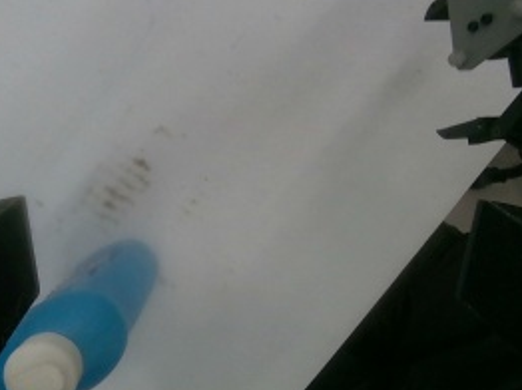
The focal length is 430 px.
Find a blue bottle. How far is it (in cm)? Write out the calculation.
Location: (80, 333)
Opposite edges: (51, 295), (114, 364)
Size in the image = √((114 - 51)² + (364 - 295)²) = 93 px
Actual size ≈ 4.8 cm
Depth = focal length · actual size / size in the image = 430 · 4.8 / 93 = 22.2 cm
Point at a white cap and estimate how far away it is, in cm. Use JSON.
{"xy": [32, 377], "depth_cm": 18.2}
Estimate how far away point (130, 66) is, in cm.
36.6
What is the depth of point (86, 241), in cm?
37.6
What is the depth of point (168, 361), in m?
0.386
